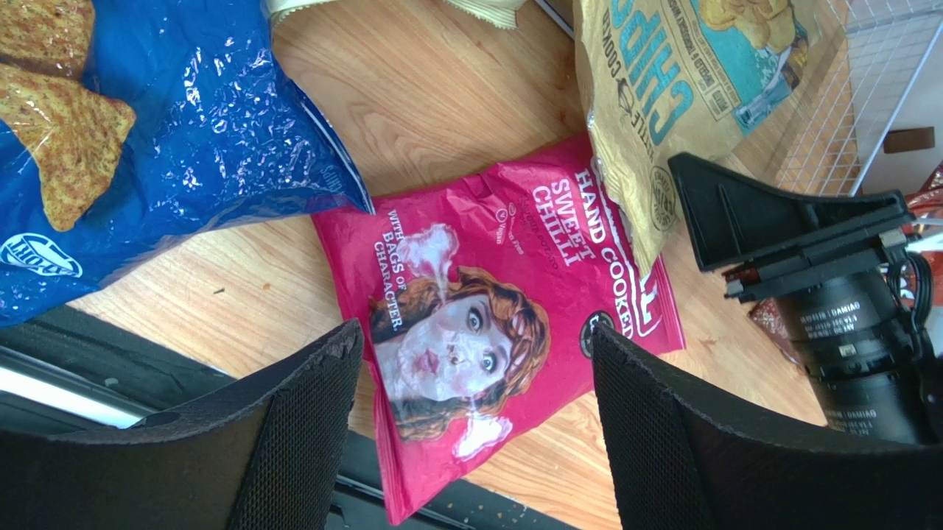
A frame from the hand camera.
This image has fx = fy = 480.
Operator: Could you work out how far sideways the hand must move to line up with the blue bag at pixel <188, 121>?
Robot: left: 11.3 centimetres
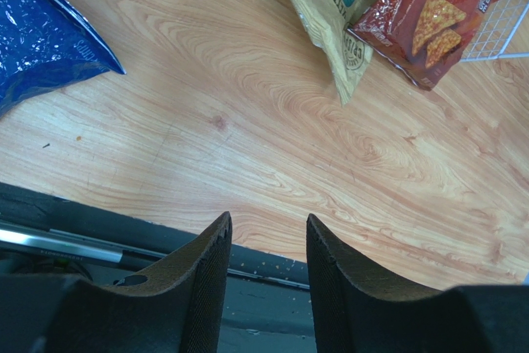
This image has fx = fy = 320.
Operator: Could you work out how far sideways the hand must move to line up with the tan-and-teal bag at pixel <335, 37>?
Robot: right: 5.7 centimetres
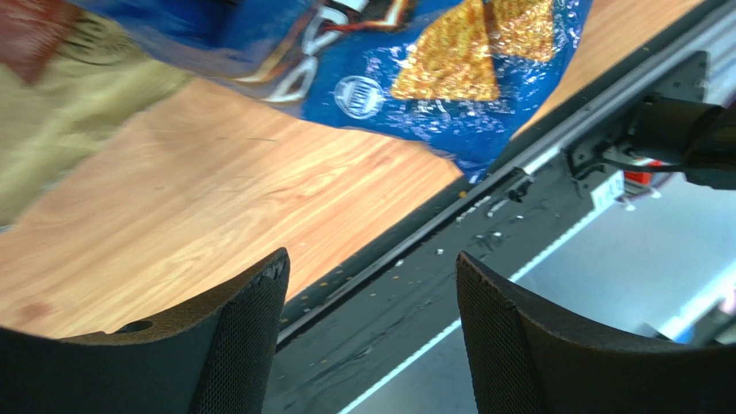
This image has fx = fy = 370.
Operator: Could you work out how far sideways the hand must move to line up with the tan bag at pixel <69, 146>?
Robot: left: 15.2 centimetres
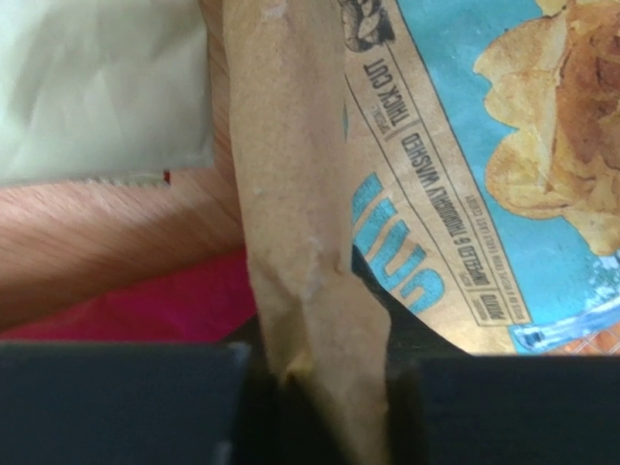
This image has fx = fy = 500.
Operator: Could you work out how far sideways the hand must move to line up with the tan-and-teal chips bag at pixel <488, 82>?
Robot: right: 5.3 centimetres
